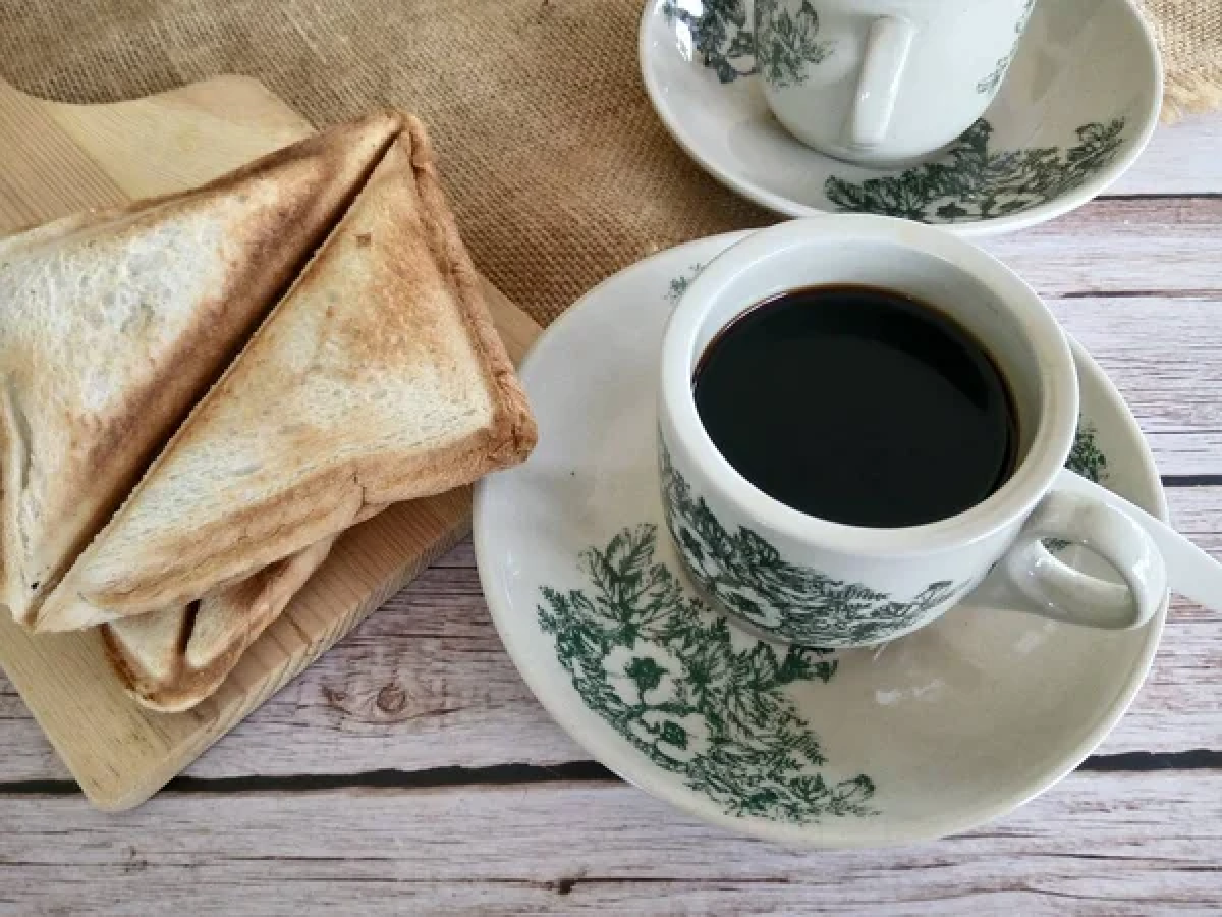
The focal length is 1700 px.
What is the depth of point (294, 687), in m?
0.376
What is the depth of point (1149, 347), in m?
0.441
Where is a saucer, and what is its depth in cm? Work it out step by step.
Position in the image: (738, 685)
Edges: (481, 483), (1068, 771)
Apparent size = sqrt((1068 - 481)^2 + (771 - 483)^2) = 654 px
Actual size ≈ 13.5 cm
Depth = focal length * actual size / apparent size = 1700 * 13.5 / 654 = 35.1 cm
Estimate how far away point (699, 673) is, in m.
0.357
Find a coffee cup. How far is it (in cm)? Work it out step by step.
Position in the image: (919, 557)
Edges: (662, 345), (1208, 598)
Apparent size = sqrt((1208 - 662)^2 + (598 - 345)^2) = 602 px
Actual size ≈ 11.7 cm
Depth = focal length * actual size / apparent size = 1700 * 11.7 / 602 = 33.0 cm
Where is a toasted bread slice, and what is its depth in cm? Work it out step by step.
Position in the image: (322, 410)
Edges: (37, 626), (469, 263)
Apparent size = sqrt((469 - 37)^2 + (626 - 263)^2) = 564 px
Actual size ≈ 12.1 cm
Depth = focal length * actual size / apparent size = 1700 * 12.1 / 564 = 36.5 cm
